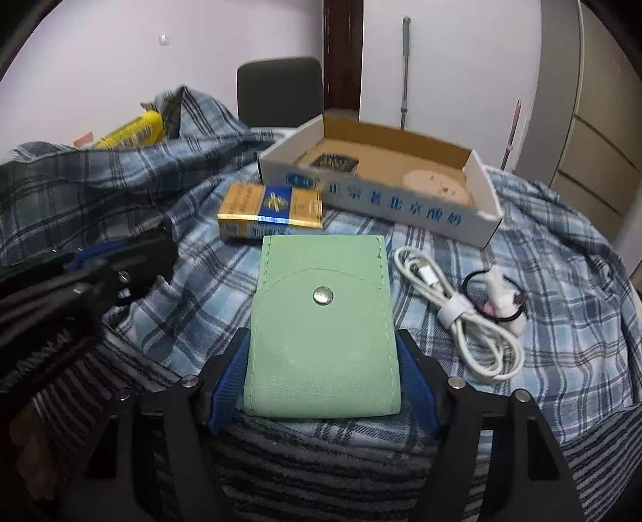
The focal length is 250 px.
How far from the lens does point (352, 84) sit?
124.54 inches

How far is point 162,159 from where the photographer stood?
208 millimetres

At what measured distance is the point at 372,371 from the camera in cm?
10.0

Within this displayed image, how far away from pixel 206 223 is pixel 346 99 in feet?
13.509

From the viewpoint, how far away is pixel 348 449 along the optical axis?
0.306 feet

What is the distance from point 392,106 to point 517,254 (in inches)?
49.57

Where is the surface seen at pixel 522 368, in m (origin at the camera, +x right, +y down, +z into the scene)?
(0.144, 0.075, 0.120)

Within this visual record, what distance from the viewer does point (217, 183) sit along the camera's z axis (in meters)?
0.245

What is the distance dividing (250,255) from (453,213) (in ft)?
0.583

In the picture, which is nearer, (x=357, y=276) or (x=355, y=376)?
(x=355, y=376)

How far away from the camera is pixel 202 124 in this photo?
0.257 meters

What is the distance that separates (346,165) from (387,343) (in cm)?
21.0

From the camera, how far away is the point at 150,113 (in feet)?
0.727

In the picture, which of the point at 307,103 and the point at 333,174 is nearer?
the point at 333,174

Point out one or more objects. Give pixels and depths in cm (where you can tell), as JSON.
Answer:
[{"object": "plaid cloth", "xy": [563, 280]}, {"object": "coiled white cable", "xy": [470, 321]}, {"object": "yellow bottle", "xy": [132, 132], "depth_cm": 19.6}, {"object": "green pouch", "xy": [321, 316], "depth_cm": 11.5}, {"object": "open cardboard box", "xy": [402, 204], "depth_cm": 20.8}, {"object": "black hair tie", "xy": [499, 297]}]

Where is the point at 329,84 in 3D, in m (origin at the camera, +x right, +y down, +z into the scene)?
(0.134, -2.896, 3.304)

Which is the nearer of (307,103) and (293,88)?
(293,88)

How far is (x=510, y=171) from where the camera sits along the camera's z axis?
1059 mm
